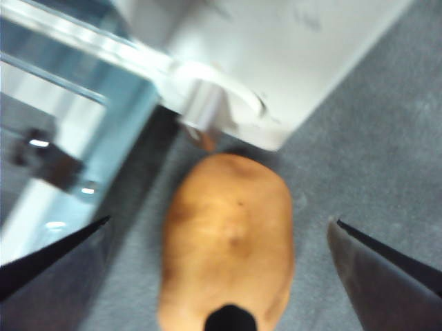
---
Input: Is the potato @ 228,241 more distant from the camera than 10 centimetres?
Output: yes
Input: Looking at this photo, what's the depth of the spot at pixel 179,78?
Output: 10.5 centimetres
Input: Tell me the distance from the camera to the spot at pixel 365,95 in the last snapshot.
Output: 19.8 centimetres
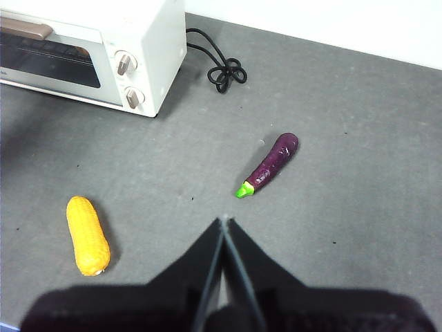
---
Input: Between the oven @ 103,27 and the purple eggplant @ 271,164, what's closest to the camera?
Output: the oven
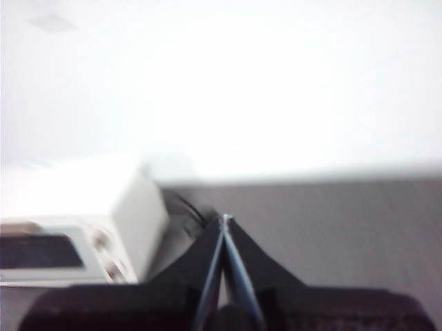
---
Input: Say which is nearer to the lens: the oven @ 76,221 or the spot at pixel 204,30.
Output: the oven @ 76,221
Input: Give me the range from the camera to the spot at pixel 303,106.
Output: 77.6 centimetres
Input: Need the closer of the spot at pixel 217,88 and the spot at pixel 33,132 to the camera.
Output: the spot at pixel 217,88
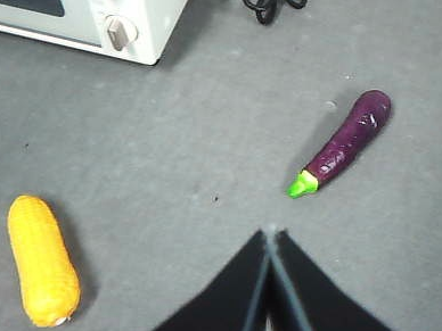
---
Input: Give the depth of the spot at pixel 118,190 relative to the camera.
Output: 55.2 centimetres
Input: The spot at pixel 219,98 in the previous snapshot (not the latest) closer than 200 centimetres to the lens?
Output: yes
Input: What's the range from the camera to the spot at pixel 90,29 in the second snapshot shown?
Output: 46.2 centimetres
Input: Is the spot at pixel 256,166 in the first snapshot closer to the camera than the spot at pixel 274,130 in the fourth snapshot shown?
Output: yes
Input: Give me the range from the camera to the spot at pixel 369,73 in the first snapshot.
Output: 20.1 centimetres
